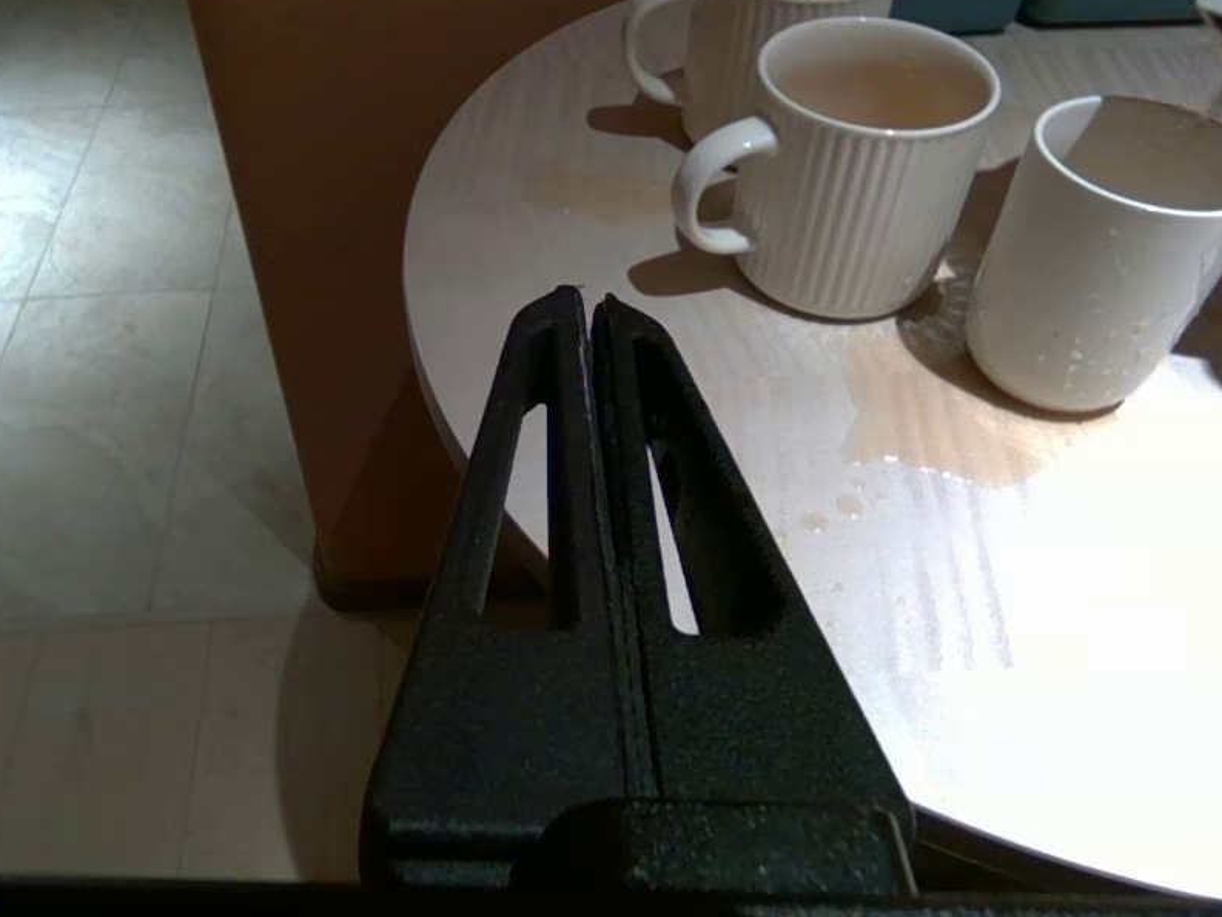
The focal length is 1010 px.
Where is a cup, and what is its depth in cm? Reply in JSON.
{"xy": [1082, 259], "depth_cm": 34.5}
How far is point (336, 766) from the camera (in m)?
1.100
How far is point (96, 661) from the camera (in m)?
1.178
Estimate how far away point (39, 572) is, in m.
1.258
